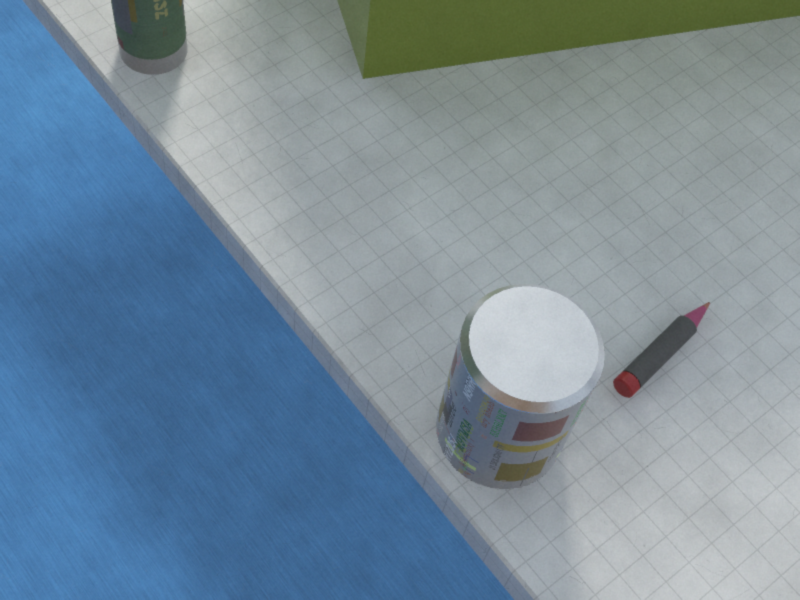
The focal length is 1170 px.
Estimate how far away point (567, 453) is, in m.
0.681
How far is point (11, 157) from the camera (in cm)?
149.9
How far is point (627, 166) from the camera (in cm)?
79.3
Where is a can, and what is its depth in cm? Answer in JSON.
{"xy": [517, 384], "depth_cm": 57.6}
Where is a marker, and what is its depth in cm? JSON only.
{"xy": [658, 352], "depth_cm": 70.4}
